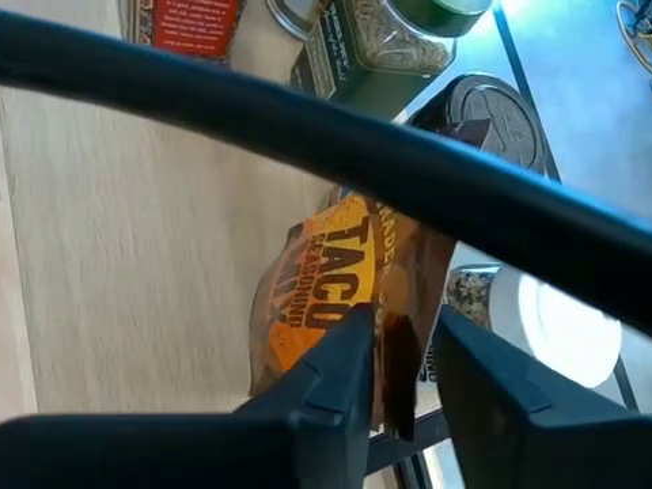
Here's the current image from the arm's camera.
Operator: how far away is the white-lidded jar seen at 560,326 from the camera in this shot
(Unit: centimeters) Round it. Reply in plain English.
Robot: From where the picture was taken, the white-lidded jar seen at 560,326 is about 12 cm away.
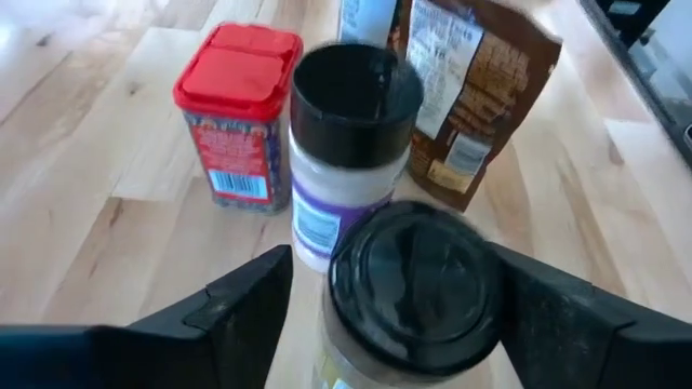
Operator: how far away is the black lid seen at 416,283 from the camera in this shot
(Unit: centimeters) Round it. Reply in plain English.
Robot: From where the picture was taken, the black lid seen at 416,283 is about 8 cm away.
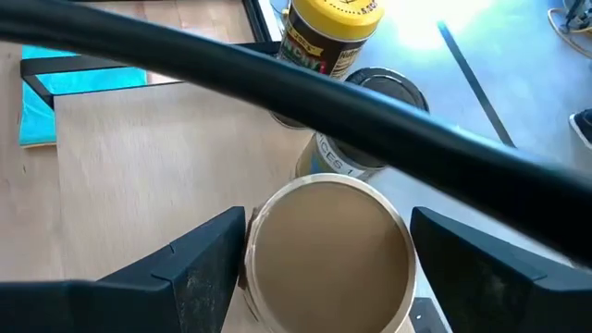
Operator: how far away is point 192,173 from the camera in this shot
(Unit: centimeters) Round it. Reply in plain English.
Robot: From where the picture was taken, point 192,173 is about 21 cm away.
